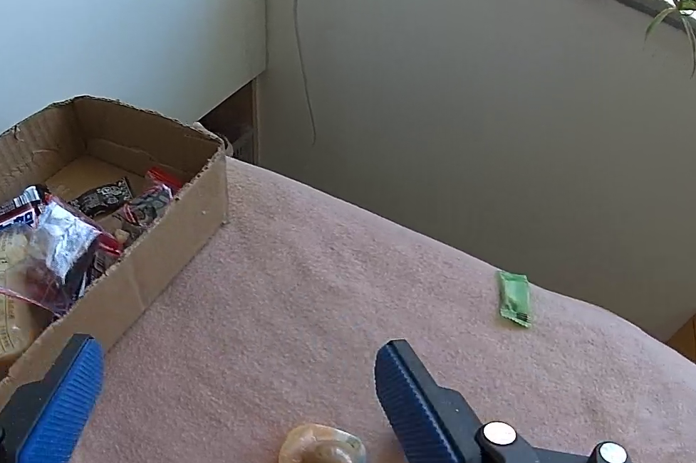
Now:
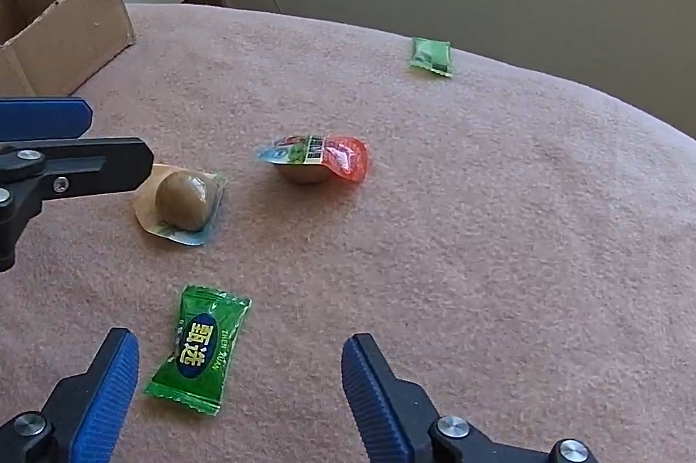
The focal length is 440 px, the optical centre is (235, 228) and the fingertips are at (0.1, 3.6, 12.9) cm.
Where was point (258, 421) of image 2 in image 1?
out of view
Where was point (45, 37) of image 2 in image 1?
[161, 238]
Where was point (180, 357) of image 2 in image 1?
out of view
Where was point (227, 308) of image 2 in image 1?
out of view
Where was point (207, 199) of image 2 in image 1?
out of view
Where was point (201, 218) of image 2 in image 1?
out of view
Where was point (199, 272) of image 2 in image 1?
out of view
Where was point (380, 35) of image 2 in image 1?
[471, 265]
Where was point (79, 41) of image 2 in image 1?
[186, 233]
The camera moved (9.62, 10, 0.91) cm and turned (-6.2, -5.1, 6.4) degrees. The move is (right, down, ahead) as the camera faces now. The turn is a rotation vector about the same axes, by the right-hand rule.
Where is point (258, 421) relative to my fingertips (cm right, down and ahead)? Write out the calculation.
In image 1: out of view, so can't triangulate
Depth ≈ 13.0 cm
Right of the camera ≈ 0.7 cm
Down from the camera ≈ 6.1 cm
Offset = (right, down, depth) − fingertips = (0.7, 6.1, 13.0) − (0.1, 3.6, 12.9) = (0.6, 2.5, 0.1) cm
Would closing now pinch that exact spot? no
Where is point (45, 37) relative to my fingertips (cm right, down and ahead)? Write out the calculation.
In image 1: (161, 238)
Lens distortion: too large to triangulate
Depth ≈ 23.3 cm
Right of the camera ≈ -11.6 cm
Down from the camera ≈ -11.7 cm
Offset = (right, down, depth) − fingertips = (-11.6, -11.7, 23.3) − (0.1, 3.6, 12.9) = (-11.7, -15.3, 10.4) cm
Would closing now pinch that exact spot? no
